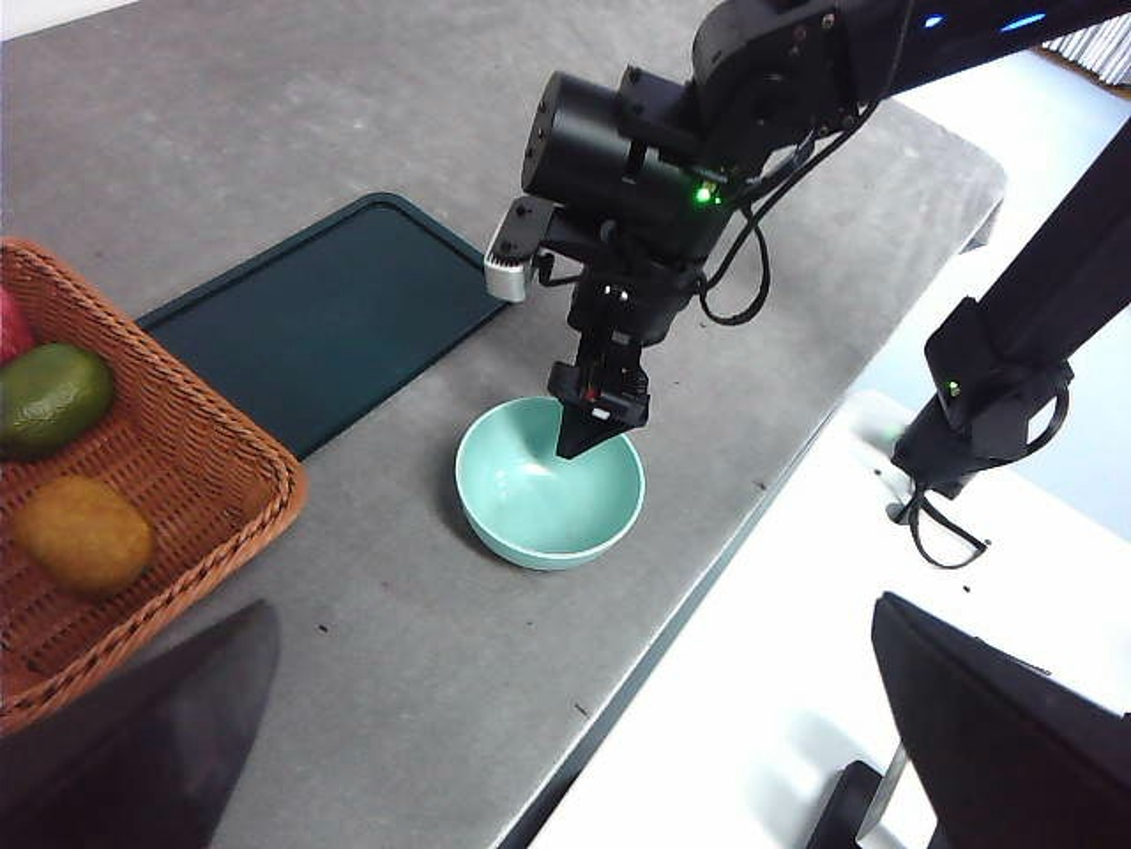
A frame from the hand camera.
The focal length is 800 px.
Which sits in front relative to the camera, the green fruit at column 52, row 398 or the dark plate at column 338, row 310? the green fruit
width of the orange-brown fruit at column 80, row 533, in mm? approx. 70 millimeters
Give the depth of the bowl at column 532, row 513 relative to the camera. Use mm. approx. 543 millimeters
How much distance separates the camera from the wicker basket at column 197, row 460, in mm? approx. 492 millimeters
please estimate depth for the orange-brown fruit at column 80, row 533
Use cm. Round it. approx. 42 centimeters
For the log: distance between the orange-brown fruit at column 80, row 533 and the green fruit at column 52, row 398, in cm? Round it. approx. 9 centimeters
